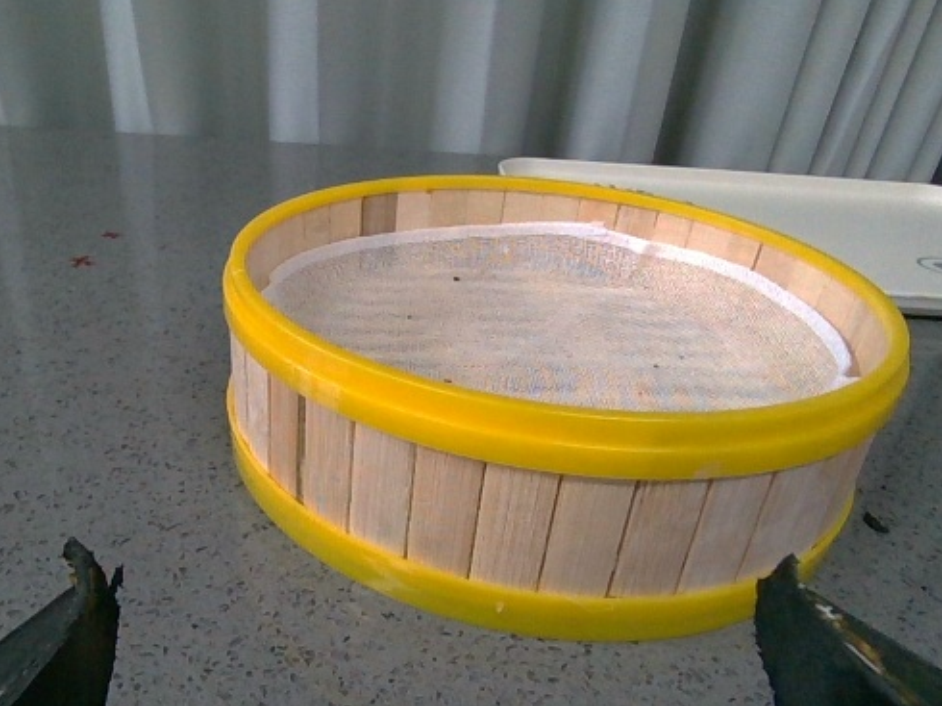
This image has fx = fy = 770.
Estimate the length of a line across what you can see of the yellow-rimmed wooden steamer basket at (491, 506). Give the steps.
Real size ≈ 17.7 cm
Edges: (230, 378), (870, 439)
Size in pixels = √((870 - 230)² + (439 - 378)²) = 643 px
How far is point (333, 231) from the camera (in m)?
0.326
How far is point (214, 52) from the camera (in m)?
0.705
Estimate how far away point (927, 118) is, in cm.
67.7
